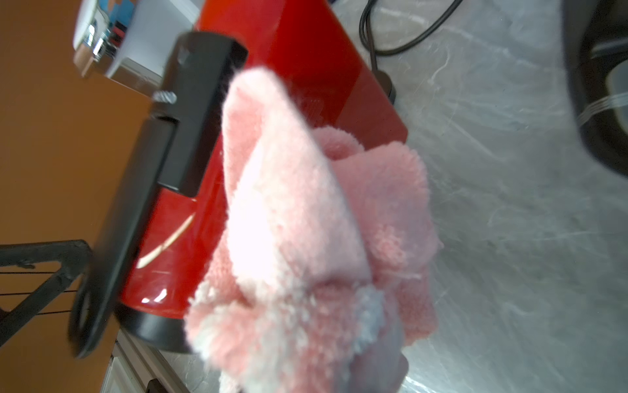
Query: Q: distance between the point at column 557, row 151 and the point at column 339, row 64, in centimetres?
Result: 18.7 centimetres
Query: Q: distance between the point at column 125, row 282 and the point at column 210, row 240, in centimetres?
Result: 4.3 centimetres
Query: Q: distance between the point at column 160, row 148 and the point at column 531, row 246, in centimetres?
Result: 25.4 centimetres
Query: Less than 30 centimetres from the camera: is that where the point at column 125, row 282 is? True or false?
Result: true
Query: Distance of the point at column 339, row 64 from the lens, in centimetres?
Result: 12.7 centimetres
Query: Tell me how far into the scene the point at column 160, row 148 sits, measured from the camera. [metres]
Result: 0.103 metres
